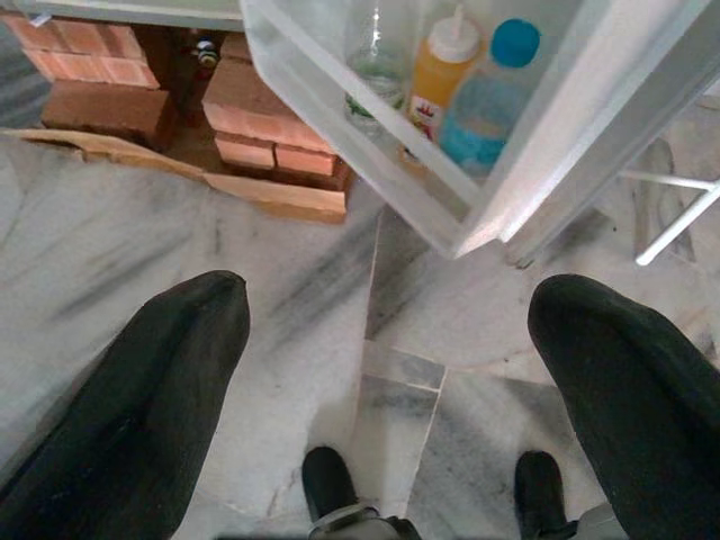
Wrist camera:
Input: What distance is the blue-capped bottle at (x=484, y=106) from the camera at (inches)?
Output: Approximately 13.7 in.
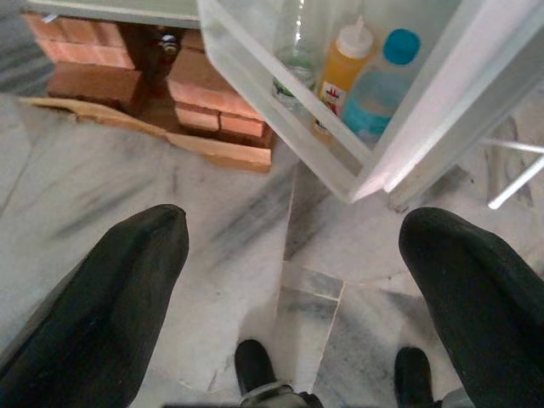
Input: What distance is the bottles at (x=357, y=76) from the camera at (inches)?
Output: Approximately 14.5 in.
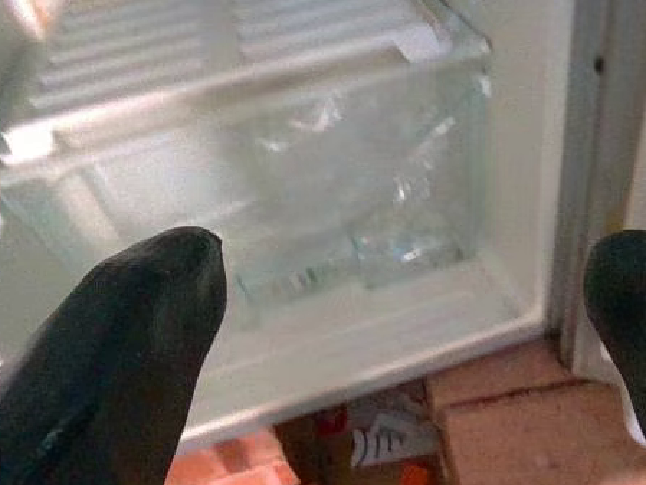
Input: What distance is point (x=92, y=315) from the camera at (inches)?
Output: Approximately 2.7 in.
